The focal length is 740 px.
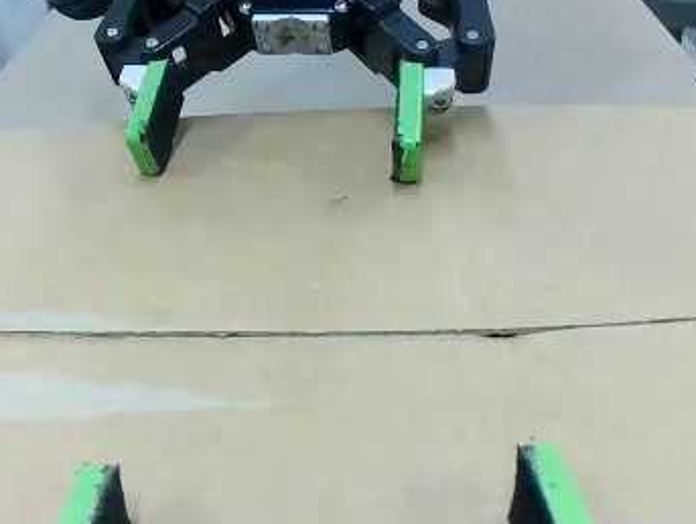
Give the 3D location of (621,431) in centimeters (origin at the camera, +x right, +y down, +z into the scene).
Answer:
(6.9, 4.2, 17.3)

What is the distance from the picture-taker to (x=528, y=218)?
0.782 ft

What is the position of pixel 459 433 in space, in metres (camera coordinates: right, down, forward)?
(0.028, 0.042, 0.176)

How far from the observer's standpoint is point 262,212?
24.3 cm

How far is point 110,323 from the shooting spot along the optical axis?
0.674ft

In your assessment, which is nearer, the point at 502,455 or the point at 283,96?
the point at 502,455

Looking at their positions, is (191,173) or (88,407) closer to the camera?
(88,407)

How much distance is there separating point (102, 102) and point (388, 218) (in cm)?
35.9

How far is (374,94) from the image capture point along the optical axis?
0.51 m

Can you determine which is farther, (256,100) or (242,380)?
(256,100)

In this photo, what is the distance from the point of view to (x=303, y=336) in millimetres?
202

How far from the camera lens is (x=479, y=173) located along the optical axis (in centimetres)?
25.7

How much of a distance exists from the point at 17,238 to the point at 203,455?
4.60 inches

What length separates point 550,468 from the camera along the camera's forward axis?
124 millimetres

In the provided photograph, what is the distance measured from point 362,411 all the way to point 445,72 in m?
0.13

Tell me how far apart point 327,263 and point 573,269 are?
7.6cm

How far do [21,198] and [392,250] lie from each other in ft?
0.46

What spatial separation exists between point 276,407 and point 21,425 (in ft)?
0.22

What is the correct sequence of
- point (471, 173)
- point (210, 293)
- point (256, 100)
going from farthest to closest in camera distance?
point (256, 100) > point (471, 173) > point (210, 293)

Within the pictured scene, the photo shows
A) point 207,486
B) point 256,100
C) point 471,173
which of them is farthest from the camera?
point 256,100

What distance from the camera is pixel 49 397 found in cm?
18.5

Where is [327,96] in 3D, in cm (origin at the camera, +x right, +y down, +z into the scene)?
(-1.3, -11.7, 51.1)

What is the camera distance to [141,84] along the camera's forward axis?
0.26 m
